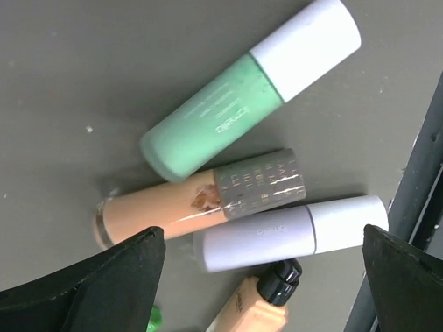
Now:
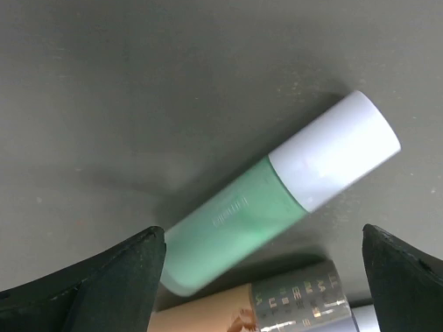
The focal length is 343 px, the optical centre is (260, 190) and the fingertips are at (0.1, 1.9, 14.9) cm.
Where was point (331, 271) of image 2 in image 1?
[291, 155]
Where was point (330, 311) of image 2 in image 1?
[288, 192]
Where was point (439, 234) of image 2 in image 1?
[385, 139]
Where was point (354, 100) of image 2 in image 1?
[326, 0]
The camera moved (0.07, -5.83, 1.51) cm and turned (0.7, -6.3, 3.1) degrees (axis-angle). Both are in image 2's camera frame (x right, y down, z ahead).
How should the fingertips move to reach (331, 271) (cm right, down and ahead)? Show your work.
Same point in image 1: (291, 155)
Lens distortion: small
With the camera's turn undone = (291, 155) rotated by (-0.7, 6.3, -3.1) degrees = (328, 156)
Disparity in y = 156 - 271 = -115 px
Pixels from centre = 156 - 190 = -34 px
Depth = (focal length * move down - pixels from centre * move ahead) / disparity = (343 * (-5.83) - (-34) * 1.51) / (-115) = (-1999.69 - (-51.34)) / (-115) = -1948.35 / (-115) = 16.9 cm
Right of the camera = (x - centre x) * depth / focal length = (331 - 260) * 16.9 / 343 = 3.5 cm
Down from the camera = (y - centre y) * depth / focal length = (271 - 190) * 16.9 / 343 = 4.0 cm
From the fingertips = (right, down, depth) - fingertips = (3.5, 4.0, 16.9) - (0.1, 1.9, 14.9) = (3.4, 2.1, 2.0) cm
Between the fingers? no
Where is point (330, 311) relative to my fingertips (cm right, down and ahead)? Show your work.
Same point in image 1: (288, 192)
Lens distortion: small
With the camera's turn undone = (288, 192) rotated by (-0.7, 6.3, -3.1) degrees = (327, 194)
Disparity in y = 194 - 311 = -117 px
Pixels from centre = 194 - 190 = 4 px
Depth = (focal length * move down - pixels from centre * move ahead) / disparity = (343 * (-5.83) - 4 * 1.51) / (-117) = (-1999.69 - 6.04) / (-117) = -2005.73 / (-117) = 17.1 cm
Right of the camera = (x - centre x) * depth / focal length = (330 - 260) * 17.1 / 343 = 3.5 cm
Down from the camera = (y - centre y) * depth / focal length = (311 - 190) * 17.1 / 343 = 6.0 cm
From the fingertips = (right, down, depth) - fingertips = (3.5, 6.0, 17.1) - (0.1, 1.9, 14.9) = (3.4, 4.1, 2.2) cm
Between the fingers? no
